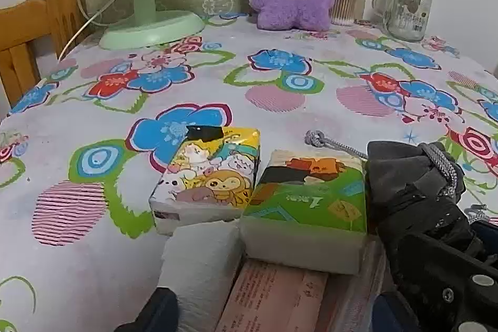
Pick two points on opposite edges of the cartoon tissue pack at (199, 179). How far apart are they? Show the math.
Physical size ≈ 5.0 cm
Edge pixels: (160, 179), (255, 181)
Size in pixels = sqrt((255 - 160)^2 + (181 - 179)^2) = 95 px
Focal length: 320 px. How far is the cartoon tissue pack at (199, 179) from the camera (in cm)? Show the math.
Distance = focal length * physical size / size in pixels = 320 * 5.0 / 95 = 16.8 cm
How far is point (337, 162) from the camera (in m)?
0.18
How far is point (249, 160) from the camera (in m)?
0.18
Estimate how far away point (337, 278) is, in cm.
15.5
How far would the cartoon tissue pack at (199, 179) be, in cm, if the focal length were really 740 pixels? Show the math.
Distance = focal length * physical size / size in pixels = 740 * 5.0 / 95 = 38.9 cm
